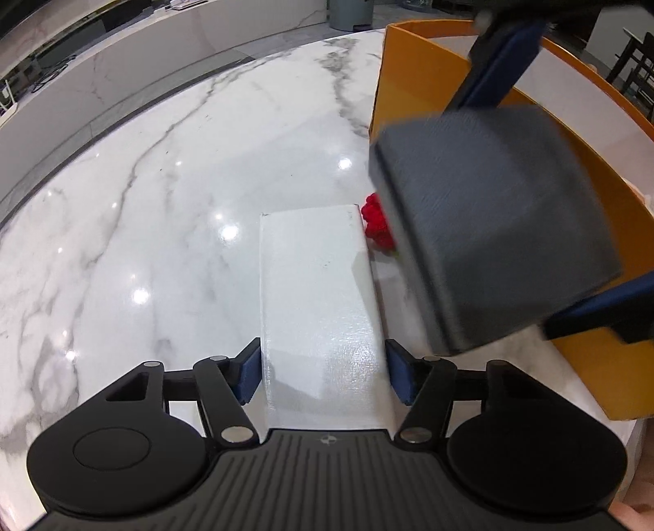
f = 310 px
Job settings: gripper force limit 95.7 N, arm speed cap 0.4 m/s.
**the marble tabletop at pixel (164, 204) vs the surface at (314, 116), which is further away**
surface at (314, 116)

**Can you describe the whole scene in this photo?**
A black gripper with dark blue parts reaches in from the bottom edge over a pale, veined marble surface, with a white rectangular box in front of it. To the right, a dark grey block is held by another dark tool with blue parts, in front of an orange-yellow container with a white interior. A small red object peeks out behind the grey block.

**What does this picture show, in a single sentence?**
It shows a gripper's view of a white box on a marble surface, with a dark grey block held in front of an orange-yellow container.

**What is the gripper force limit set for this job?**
95.7 N

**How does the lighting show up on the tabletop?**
Bright overhead lights leave several small, glaring reflections on its glossy surface.

